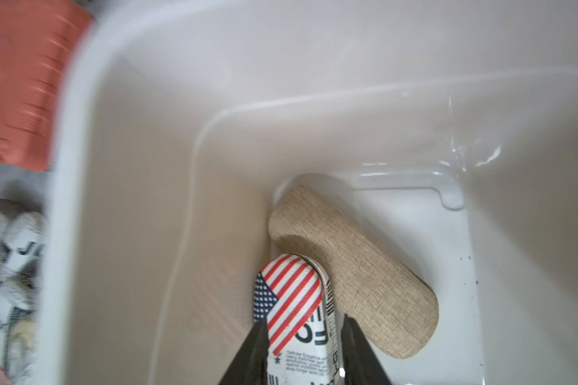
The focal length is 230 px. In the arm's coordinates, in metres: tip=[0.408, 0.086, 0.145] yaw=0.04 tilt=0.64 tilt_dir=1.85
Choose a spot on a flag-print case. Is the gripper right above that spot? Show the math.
Flag-print case: pixel (292, 301)
Spot straight below the gripper: (318, 293)
Offset right in the image ≈ -0.020 m
Offset up in the image ≈ -0.006 m
Image right, in the arm's axes = (cos(yaw), sin(yaw)) = (cos(0.04), sin(0.04)) = (0.999, 0.040)
Image up, in the arm's axes = (-sin(yaw), cos(yaw)) = (-0.040, 0.999)
Move = offset right × image right + offset up × image up = -0.020 × (0.999, 0.040) + (-0.006) × (-0.040, 0.999) = (-0.020, -0.007) m
Goal = tip + move = (0.408, 0.086) + (-0.020, -0.007) = (0.388, 0.079) m
Distance to move = √((-0.020)² + (-0.007)²) = 0.021 m
Lined up (within 0.02 m)? 0.021 ≥ 0.02, so no
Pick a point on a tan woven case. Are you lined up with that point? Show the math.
Tan woven case: pixel (356, 275)
Spot straight below the gripper: (318, 293)
Offset right in the image ≈ 0.028 m
Offset up in the image ≈ 0.011 m
Image right, in the arm's axes = (cos(yaw), sin(yaw)) = (cos(0.04), sin(0.04)) = (0.999, 0.040)
Image up, in the arm's axes = (-sin(yaw), cos(yaw)) = (-0.040, 0.999)
Move = offset right × image right + offset up × image up = 0.028 × (0.999, 0.040) + 0.011 × (-0.040, 0.999) = (0.028, 0.012) m
Goal = tip + move = (0.408, 0.086) + (0.028, 0.012) = (0.436, 0.098) m
Distance to move = √(0.028² + 0.012²) = 0.030 m
Lined up (within 0.02 m)? 0.030 ≥ 0.02, so no
